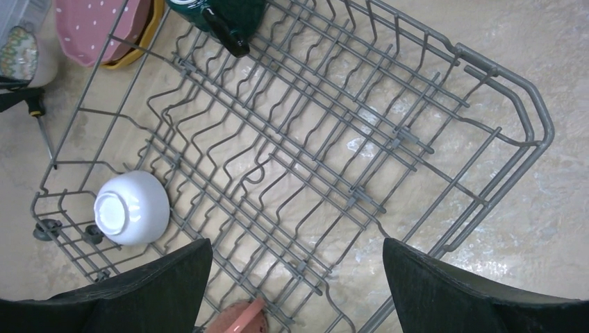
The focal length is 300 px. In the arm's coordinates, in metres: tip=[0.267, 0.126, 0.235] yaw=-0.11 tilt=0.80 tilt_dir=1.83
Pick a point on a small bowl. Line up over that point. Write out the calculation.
Small bowl: at (131, 204)
Where the gripper would land: (359, 200)
Error right in the picture: about -0.294 m
Error up in the picture: about -0.010 m
Picture right, in the arm's axes = (cos(yaw), sin(yaw)) = (cos(-0.11), sin(-0.11)) = (0.994, -0.110)
Picture up, in the arm's axes = (-sin(yaw), cos(yaw)) = (0.110, 0.994)
Move = error right * picture right + error up * picture up = -0.294 * (0.994, -0.110) + (-0.010) * (0.110, 0.994) = (-0.293, 0.022) m
Target = tip + move = (0.267, 0.126) + (-0.293, 0.022) = (-0.026, 0.148) m
Distance to move = sqrt((-0.293)^2 + 0.022^2) = 0.294 m
Already lined up (within 0.02 m)? 0.294 >= 0.02, so no
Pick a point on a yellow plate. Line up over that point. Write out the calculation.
Yellow plate: at (150, 32)
Where the gripper would land: (359, 200)
Error right in the picture: about -0.288 m
Error up in the picture: about 0.229 m
Picture right, in the arm's axes = (cos(yaw), sin(yaw)) = (cos(-0.11), sin(-0.11)) = (0.994, -0.110)
Picture up, in the arm's axes = (-sin(yaw), cos(yaw)) = (0.110, 0.994)
Move = error right * picture right + error up * picture up = -0.288 * (0.994, -0.110) + 0.229 * (0.110, 0.994) = (-0.261, 0.259) m
Target = tip + move = (0.267, 0.126) + (-0.261, 0.259) = (0.006, 0.385) m
Distance to move = sqrt((-0.261)^2 + 0.259^2) = 0.368 m
Already lined up (within 0.02 m)? 0.368 >= 0.02, so no
